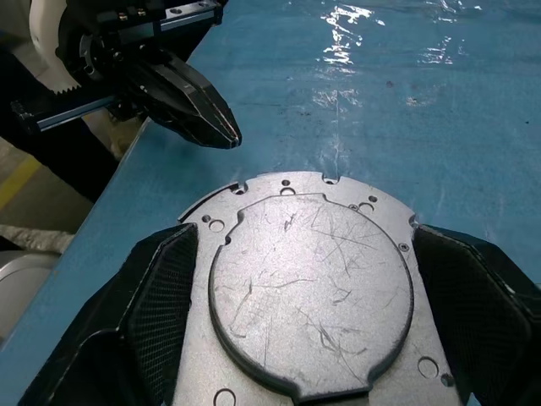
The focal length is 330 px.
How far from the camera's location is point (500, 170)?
189mm

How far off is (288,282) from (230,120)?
0.094 metres

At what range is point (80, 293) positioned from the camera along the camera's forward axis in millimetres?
151

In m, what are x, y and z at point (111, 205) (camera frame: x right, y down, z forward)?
(-0.087, 0.001, 0.186)

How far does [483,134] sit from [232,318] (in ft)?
0.690

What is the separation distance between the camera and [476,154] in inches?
7.82

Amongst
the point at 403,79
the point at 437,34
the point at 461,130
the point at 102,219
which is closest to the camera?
the point at 102,219

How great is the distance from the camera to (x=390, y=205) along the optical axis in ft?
0.353

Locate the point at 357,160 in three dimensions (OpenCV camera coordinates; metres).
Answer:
(0.054, -0.026, 0.200)

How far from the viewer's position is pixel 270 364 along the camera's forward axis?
2.76 inches

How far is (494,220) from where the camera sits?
0.545 ft

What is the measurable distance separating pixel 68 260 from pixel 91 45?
4.23 inches

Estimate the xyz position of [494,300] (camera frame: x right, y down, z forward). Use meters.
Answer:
(0.045, 0.019, 0.065)

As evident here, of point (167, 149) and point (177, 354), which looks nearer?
point (177, 354)

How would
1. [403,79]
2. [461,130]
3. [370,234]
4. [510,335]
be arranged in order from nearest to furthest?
[510,335] → [370,234] → [461,130] → [403,79]

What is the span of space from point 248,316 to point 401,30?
13.13 inches

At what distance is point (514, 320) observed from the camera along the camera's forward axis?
2.37 inches

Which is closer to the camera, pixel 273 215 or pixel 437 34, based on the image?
pixel 273 215

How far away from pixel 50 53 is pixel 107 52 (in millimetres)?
34

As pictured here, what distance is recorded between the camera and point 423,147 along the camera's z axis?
0.674 ft

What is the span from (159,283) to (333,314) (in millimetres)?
40

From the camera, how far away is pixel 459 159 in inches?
7.74

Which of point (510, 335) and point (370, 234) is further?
point (370, 234)
